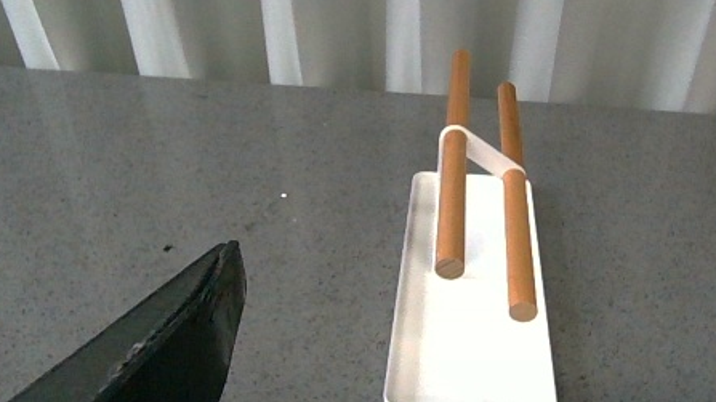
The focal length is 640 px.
Q: my fingertips and the tray seen at (470, 357): how far apart? Answer in a sentence.
A: The tray seen at (470, 357) lies roughly 34.7 centimeters from the fingertips.
